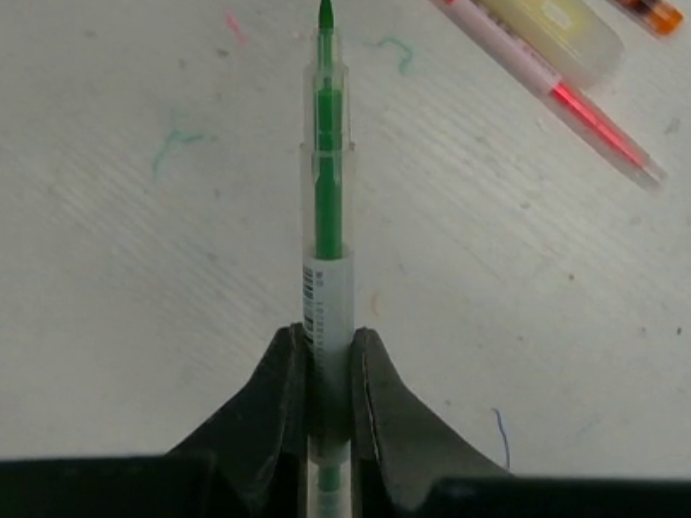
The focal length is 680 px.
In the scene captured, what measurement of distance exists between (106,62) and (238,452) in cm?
20.1

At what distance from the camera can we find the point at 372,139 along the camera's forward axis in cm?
25.0

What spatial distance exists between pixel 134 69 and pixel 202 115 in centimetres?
3.1

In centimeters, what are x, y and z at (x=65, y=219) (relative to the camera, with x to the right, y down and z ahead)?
(-10.6, -1.5, 25.2)

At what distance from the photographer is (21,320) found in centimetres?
25.5

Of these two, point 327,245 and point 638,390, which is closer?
point 327,245

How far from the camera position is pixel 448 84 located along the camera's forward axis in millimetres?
248

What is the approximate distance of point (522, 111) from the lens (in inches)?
9.83

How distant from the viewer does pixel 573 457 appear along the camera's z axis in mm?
262

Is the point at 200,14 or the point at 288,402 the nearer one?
the point at 288,402

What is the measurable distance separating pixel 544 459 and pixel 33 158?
22.5cm

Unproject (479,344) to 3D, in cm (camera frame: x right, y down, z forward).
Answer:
(5.1, 3.2, 25.8)

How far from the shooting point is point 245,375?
0.258 m

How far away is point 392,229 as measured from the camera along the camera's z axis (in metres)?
0.253

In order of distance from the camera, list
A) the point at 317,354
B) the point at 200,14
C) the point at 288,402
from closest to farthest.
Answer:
the point at 288,402, the point at 317,354, the point at 200,14

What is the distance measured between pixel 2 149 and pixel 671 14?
253mm

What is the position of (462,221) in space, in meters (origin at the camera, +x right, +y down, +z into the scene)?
(0.044, -0.014, 0.253)

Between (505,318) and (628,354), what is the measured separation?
0.161ft

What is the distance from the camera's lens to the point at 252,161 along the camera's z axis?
0.250 meters

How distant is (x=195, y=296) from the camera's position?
25.5 cm

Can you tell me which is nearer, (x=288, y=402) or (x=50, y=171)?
(x=288, y=402)

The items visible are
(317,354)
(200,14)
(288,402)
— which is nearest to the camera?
(288,402)
